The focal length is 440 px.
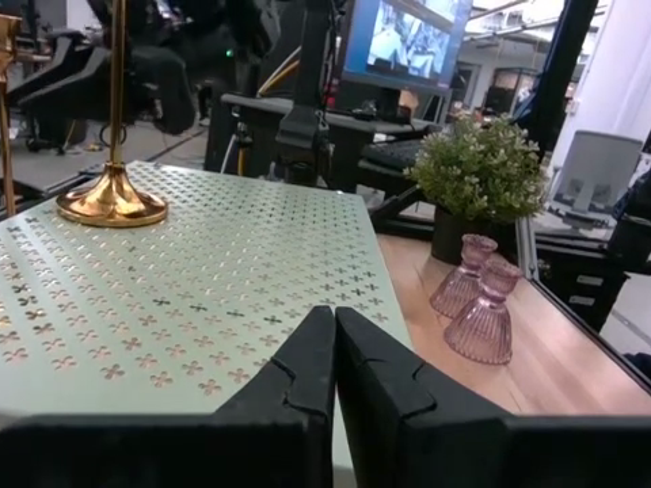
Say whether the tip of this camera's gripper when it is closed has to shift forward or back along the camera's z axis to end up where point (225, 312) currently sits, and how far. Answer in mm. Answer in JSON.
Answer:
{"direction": "forward", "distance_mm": 108}

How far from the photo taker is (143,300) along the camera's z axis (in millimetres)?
213

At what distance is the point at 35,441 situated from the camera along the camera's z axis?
0.034 meters

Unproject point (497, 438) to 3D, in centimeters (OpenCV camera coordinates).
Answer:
(1.4, 1.6, 3.8)

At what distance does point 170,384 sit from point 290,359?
0.365ft

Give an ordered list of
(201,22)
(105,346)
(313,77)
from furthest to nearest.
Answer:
(313,77) > (201,22) > (105,346)

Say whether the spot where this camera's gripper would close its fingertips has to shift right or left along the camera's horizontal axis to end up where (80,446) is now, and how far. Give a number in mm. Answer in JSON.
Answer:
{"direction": "left", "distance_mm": 22}

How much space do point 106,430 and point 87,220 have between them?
1.008 ft

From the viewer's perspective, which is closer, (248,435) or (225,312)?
(248,435)

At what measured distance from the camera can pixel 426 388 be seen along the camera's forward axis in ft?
0.219

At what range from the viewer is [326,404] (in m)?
0.062

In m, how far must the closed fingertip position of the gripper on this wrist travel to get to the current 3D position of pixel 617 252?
0.733

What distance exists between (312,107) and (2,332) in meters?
0.544

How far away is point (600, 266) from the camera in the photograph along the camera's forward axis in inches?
26.04

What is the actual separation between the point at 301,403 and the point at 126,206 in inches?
11.85

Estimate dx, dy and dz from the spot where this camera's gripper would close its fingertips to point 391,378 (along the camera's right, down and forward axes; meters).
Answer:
(0.008, 0.001, -0.040)

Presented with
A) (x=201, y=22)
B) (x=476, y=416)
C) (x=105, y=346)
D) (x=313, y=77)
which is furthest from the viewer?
(x=313, y=77)

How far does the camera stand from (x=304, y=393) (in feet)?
0.208

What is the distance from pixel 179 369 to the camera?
0.174 m

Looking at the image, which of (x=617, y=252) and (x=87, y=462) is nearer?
(x=87, y=462)

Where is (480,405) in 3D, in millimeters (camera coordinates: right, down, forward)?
(22, 23, 63)

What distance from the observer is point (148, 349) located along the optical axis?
0.182m

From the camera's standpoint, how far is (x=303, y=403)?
0.061m

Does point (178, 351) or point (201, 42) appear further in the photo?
point (201, 42)

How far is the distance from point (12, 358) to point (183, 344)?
64 mm

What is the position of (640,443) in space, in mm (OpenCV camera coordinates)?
(26, 16, 37)
